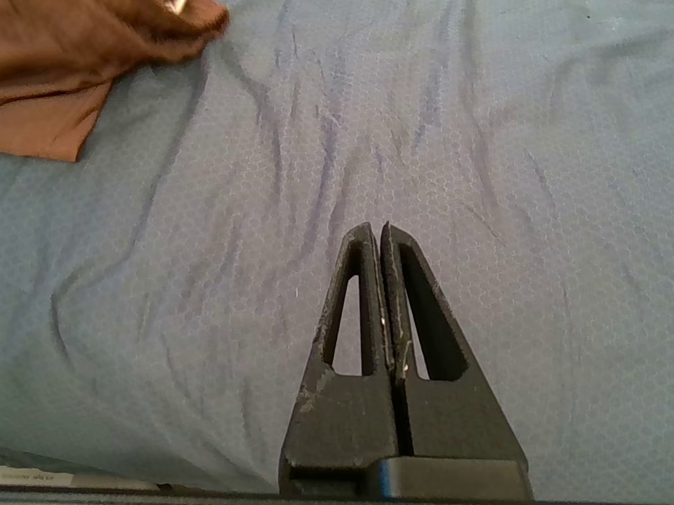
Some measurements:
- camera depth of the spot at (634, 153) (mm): 296
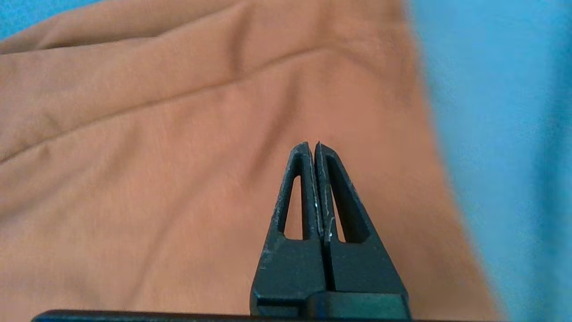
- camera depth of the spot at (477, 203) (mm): 170
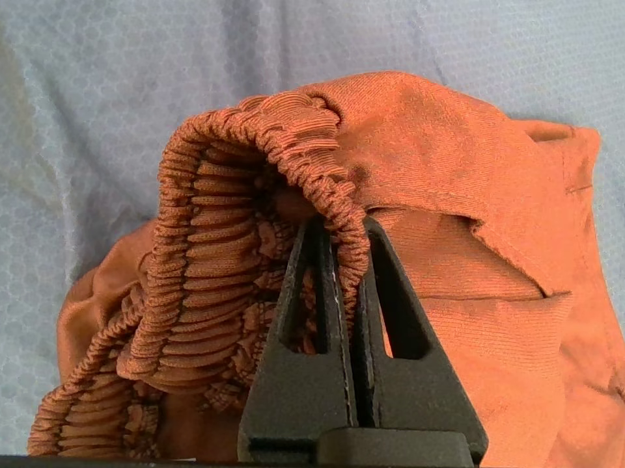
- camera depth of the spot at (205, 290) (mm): 131
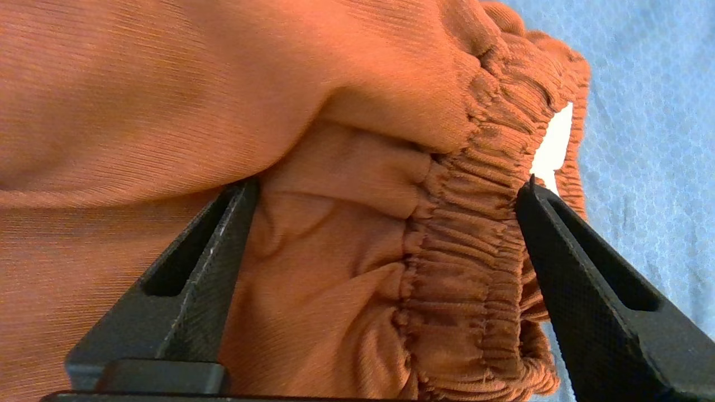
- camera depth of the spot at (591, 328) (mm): 79
